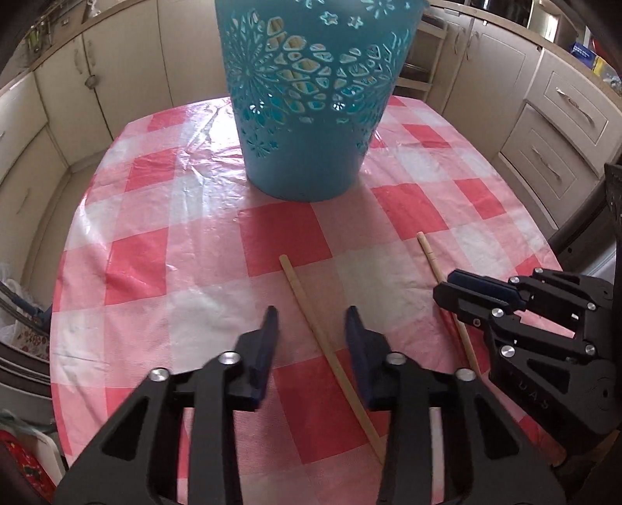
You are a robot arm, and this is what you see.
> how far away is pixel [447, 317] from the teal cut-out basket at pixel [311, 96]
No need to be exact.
The distance separating the teal cut-out basket at pixel [311, 96] and pixel [447, 317] is roughly 0.15 m.
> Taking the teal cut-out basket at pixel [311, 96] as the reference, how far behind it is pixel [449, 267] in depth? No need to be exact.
Depth-wise, pixel [449, 267] exceeds the teal cut-out basket at pixel [311, 96] by 0.05 m.
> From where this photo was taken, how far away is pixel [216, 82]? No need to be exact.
The distance between the lens and pixel [216, 82] is 0.78 m.
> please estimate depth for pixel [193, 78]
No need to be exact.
The distance between the lens and pixel [193, 78] is 0.72 m.
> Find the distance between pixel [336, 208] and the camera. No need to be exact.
The camera's distance to pixel [336, 208] comes out to 0.18 m.
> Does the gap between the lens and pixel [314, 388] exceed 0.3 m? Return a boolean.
false
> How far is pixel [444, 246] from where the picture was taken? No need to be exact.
Seen from the camera, pixel [444, 246] lies at a depth of 0.17 m.
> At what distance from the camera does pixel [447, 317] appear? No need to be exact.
From where the picture was taken, pixel [447, 317] is about 0.13 m away.
